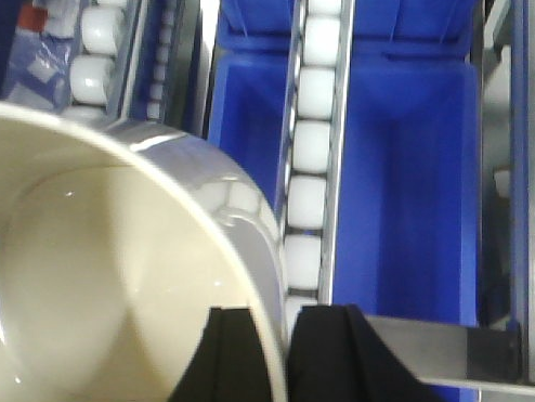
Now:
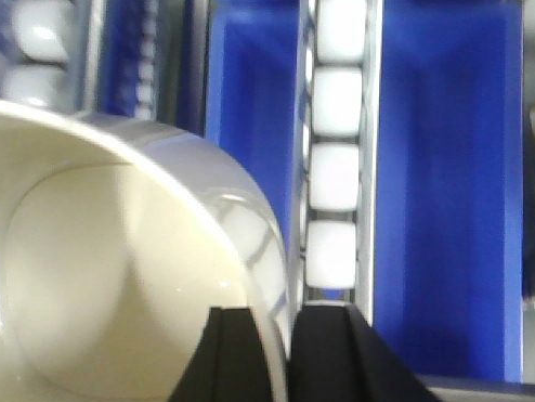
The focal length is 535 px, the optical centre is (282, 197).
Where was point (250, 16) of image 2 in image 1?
[250, 64]
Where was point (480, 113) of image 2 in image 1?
[443, 157]
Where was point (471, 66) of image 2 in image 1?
[437, 118]
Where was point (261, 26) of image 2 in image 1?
[258, 73]
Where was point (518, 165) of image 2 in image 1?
[472, 197]
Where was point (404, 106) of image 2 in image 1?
[380, 152]
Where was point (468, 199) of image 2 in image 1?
[433, 233]
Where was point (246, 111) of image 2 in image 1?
[240, 147]
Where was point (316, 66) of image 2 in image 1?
[300, 66]
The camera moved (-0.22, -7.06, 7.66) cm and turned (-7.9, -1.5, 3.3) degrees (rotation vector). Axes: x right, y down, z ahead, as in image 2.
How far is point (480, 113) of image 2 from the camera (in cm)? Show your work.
In image 1: (443, 157)
Lens distortion: small
With the camera's turn undone = (443, 157) rotated by (7.9, 1.5, -3.3) degrees = (457, 71)
Parallax in y = 71 - 113 = -42 px
Pixels from centre = 71 - 197 = -126 px
Depth = (focal length * move down - pixels from centre * move ahead) / parallax = (535 * (-7.06) - (-126) * 7.66) / (-42) = (-3777.1 - (-965.16)) / (-42) = -2811.94 / (-42) = 67.0 cm
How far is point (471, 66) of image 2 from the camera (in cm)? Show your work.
In image 1: (437, 118)
Lens distortion: small
With the camera's turn undone = (437, 118) rotated by (7.9, 1.5, -3.3) degrees = (450, 30)
Parallax in y = 30 - 66 = -36 px
Pixels from centre = 30 - 197 = -167 px
Depth = (focal length * move down - pixels from centre * move ahead) / parallax = (535 * (-7.06) - (-167) * 7.66) / (-36) = (-3777.1 - (-1279.22)) / (-36) = -2497.88 / (-36) = 69.4 cm
